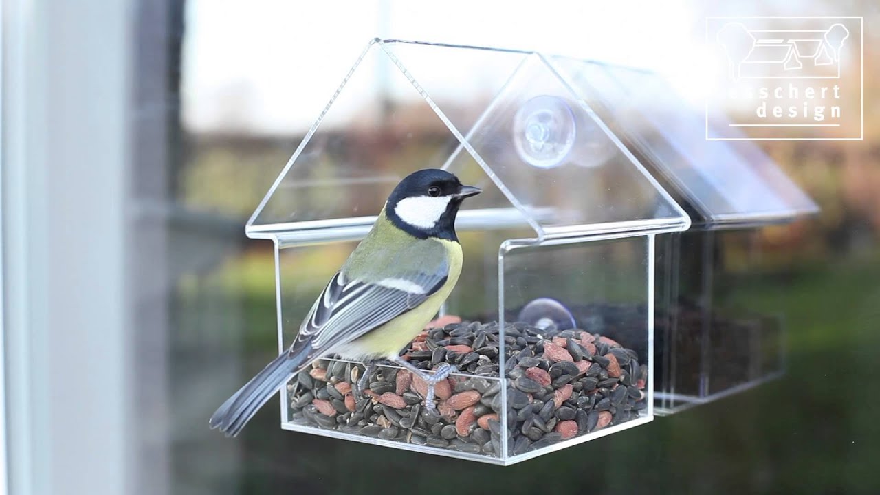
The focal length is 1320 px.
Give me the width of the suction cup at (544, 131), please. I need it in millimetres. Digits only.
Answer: 29
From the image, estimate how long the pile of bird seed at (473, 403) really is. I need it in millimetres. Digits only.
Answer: 133
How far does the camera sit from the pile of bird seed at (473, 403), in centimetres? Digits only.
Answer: 48.0
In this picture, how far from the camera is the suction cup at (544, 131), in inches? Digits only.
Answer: 21.2
